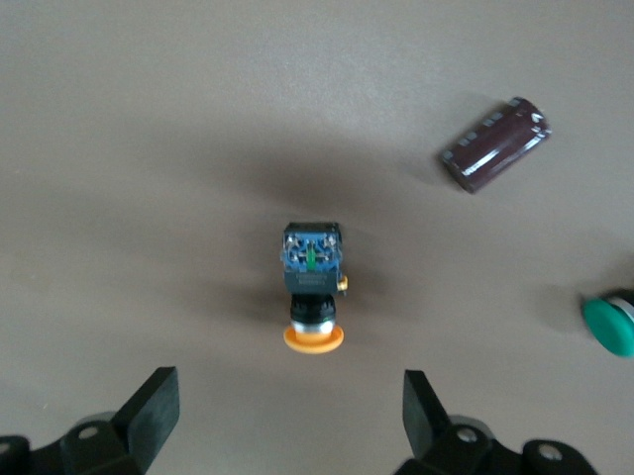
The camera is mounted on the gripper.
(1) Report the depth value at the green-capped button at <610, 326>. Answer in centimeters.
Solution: 23.8 cm.
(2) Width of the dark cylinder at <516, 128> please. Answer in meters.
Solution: 0.028 m.
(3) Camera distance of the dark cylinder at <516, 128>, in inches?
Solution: 8.0 in.
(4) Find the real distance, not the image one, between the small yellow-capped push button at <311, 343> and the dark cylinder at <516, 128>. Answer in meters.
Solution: 0.172 m.
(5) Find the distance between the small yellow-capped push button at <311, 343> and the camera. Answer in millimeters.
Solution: 242 mm.
